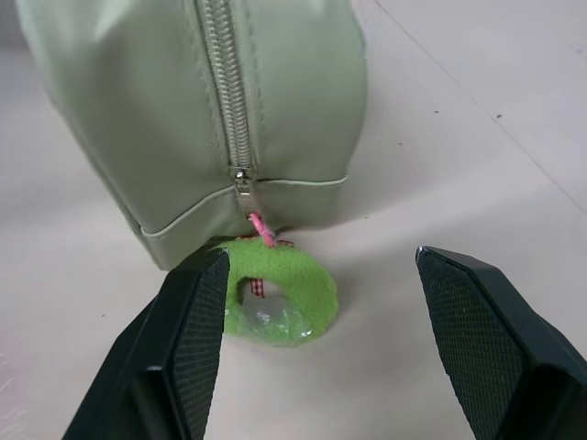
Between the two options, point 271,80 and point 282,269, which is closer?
point 271,80

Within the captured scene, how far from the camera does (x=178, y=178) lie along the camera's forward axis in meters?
0.136

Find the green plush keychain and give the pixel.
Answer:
(280, 290)

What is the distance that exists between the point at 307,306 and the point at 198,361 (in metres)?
0.104

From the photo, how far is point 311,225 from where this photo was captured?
0.693 feet

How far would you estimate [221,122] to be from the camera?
126 millimetres

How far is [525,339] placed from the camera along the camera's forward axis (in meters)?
0.061

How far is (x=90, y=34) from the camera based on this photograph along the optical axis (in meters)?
0.094

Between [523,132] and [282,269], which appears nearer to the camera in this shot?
[282,269]

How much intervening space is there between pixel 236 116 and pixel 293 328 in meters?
0.100

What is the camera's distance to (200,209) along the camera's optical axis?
15.5 centimetres

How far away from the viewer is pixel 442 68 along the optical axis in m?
0.308

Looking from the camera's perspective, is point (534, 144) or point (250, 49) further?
point (534, 144)

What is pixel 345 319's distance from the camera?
18.4 cm

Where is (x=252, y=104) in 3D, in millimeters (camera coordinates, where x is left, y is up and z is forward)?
(12, 39, 123)

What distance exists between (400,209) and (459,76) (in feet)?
0.512

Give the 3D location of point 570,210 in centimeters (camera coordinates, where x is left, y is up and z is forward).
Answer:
(-19.8, 0.6, 25.1)

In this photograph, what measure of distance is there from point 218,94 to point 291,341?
114mm
